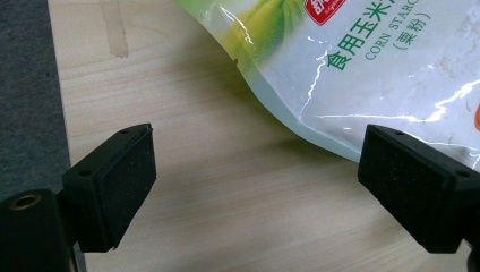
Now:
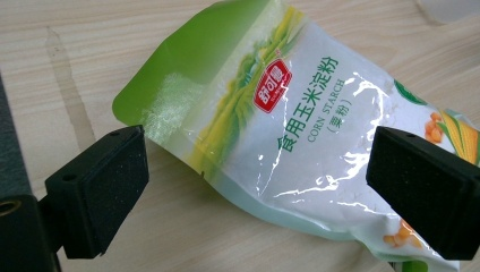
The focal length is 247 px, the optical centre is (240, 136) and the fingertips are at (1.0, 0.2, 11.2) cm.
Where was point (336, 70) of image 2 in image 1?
out of view
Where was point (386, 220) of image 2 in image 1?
[464, 155]
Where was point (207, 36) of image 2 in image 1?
out of view
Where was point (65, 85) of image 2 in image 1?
out of view
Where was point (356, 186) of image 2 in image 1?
[424, 109]
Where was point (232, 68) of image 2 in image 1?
out of view
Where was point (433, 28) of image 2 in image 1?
out of view
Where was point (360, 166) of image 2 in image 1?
[432, 87]
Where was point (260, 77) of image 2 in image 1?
out of view
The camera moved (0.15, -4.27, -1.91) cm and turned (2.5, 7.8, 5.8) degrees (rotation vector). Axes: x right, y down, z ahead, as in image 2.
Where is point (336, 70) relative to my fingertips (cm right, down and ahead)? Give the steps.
Same point in image 1: out of view, so can't triangulate
Depth by eye ≈ 15.3 cm
Right of the camera = (x - centre x) * depth / focal length = (336 - 240) * 15.3 / 247 = 5.9 cm
Down from the camera = (y - centre y) * depth / focal length = (70 - 136) * 15.3 / 247 = -4.1 cm
Offset = (right, down, depth) - fingertips = (5.9, -4.1, 15.3) - (1.0, 0.2, 11.2) = (4.9, -4.3, 4.1) cm
Between the fingers? no
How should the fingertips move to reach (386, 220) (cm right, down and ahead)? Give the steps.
Same point in image 1: (464, 155)
Lens distortion: small
Corrected for the turn = (464, 155) rotated by (-2.5, -7.8, -5.8) degrees = (411, 144)
Shift in y = 144 - 220 = -76 px
Pixels from centre = 144 - 136 = 8 px
Depth = (focal length * move down - pixels from centre * move ahead) / shift = (247 * (-4.27) - 8 * (-1.91)) / (-76) = (-1054.69 - (-15.28)) / (-76) = -1039.41 / (-76) = 13.7 cm
Right of the camera ≈ 8.3 cm
Down from the camera ≈ 4.7 cm
Offset = (right, down, depth) - fingertips = (8.3, 4.7, 13.7) - (1.0, 0.2, 11.2) = (7.3, 4.5, 2.5) cm
Between the fingers? no
